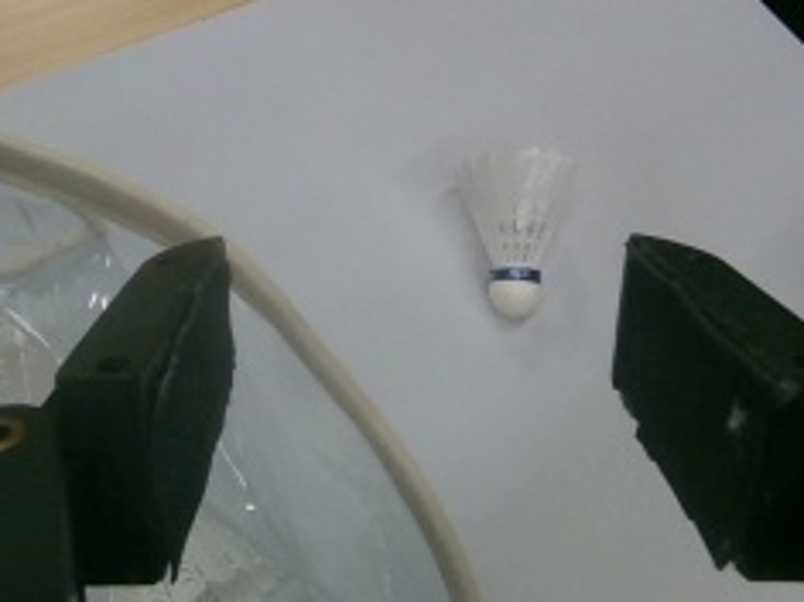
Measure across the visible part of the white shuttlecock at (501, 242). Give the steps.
Actual size ≈ 7.5 cm
Endpoints: (490, 300), (520, 149)
Size in the image = √((520 − 490)² + (300 − 149)²) = 154 px
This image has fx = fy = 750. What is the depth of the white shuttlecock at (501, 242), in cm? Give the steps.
Distance from the camera = focal length × actual size / size in the image = 750 × 7.5 / 154 = 36.5 cm
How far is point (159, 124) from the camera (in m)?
0.38
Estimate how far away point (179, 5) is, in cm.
43.9
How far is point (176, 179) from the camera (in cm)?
36.7
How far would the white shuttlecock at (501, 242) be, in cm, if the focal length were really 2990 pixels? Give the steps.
Distance from the camera = focal length × actual size / size in the image = 2990 × 7.5 / 154 = 145.6 cm
